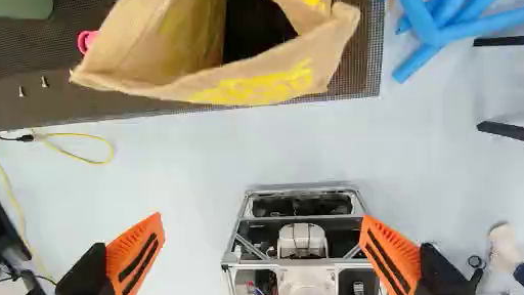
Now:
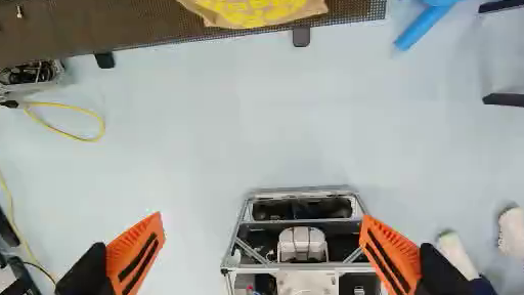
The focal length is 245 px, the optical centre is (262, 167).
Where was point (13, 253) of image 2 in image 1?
[25, 267]
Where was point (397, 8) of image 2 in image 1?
[395, 43]
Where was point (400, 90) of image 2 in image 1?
[397, 118]
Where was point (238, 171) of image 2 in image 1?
[243, 192]
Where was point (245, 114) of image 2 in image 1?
[248, 139]
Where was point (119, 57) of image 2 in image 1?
hidden
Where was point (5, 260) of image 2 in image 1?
[17, 274]
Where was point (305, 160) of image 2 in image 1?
[306, 181]
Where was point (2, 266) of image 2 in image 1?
[14, 279]
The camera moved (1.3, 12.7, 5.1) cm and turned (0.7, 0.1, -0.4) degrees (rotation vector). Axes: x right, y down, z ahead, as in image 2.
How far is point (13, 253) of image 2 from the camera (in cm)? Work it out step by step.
Match in image 1: (25, 267)
Lens distortion: small
Without the rotation = (25, 267) rotated by (-0.7, -0.1, 0.4) degrees = (22, 269)
Disparity in y = 269 − 253 = 16 px
Pixels from centre = 269 − 167 = 102 px
Depth = (focal length × move down − pixels from centre × move ahead) / disparity = (245 × 12.7 − 102 × 5.1) / 16 = (3111.5 − 520.2) / 16 = 2591.3 / 16 = 162.0 cm
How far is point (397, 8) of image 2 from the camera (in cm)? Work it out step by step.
Match in image 1: (395, 43)
Lens distortion: small
Without the rotation = (395, 43) rotated by (-0.7, -0.1, 0.4) degrees = (394, 48)
Disparity in y = 48 − 8 = 40 px
Pixels from centre = 48 − 167 = -119 px
Depth = (focal length × move down − pixels from centre × move ahead) / disparity = (245 × 12.7 − (-119) × 5.1) / 40 = (3111.5 − (-606.9)) / 40 = 3718.4 / 40 = 93.0 cm
